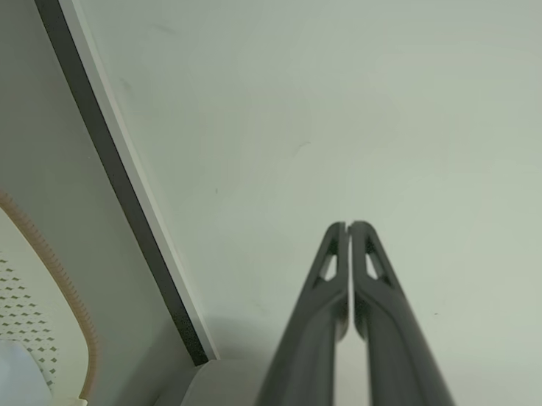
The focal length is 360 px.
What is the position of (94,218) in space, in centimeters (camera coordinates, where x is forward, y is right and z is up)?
(70.4, -30.9, -2.7)

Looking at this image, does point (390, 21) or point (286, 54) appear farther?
point (286, 54)

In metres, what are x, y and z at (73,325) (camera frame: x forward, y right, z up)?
(0.468, -0.231, -0.146)

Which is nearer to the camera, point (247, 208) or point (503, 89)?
point (503, 89)

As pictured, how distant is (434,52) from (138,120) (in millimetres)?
510

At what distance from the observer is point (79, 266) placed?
26.29 inches

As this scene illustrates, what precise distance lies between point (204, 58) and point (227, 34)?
0.055 meters

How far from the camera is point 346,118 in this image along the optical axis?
0.581m

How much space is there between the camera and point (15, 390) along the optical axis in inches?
18.22

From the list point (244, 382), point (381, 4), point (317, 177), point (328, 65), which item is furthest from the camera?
point (244, 382)

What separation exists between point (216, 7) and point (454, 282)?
65.4cm

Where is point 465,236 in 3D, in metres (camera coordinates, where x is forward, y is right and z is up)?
(0.627, 0.366, -0.064)

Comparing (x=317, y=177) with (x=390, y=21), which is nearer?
(x=390, y=21)

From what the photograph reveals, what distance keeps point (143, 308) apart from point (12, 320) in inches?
13.39

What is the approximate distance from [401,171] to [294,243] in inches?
10.11

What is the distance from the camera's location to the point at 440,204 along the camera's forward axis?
0.610 meters

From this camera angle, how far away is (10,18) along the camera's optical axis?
57.7 centimetres

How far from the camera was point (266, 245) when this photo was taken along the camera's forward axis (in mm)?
742

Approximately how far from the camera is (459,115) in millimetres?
533

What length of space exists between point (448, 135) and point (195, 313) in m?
0.667

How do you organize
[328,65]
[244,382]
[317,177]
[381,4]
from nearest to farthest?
[381,4] → [328,65] → [317,177] → [244,382]

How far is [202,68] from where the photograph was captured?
23.79 inches

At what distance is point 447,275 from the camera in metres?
0.674
